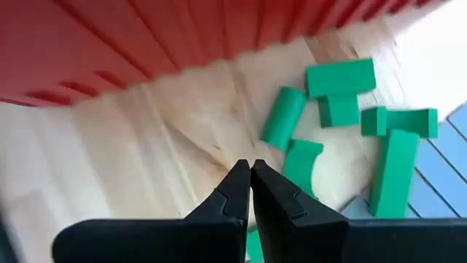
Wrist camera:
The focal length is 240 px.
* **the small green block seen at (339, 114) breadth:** 3.6 centimeters
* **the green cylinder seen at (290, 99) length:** 6.3 centimeters
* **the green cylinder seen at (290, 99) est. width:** 3.0 centimeters
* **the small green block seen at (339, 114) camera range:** 23.1 centimeters
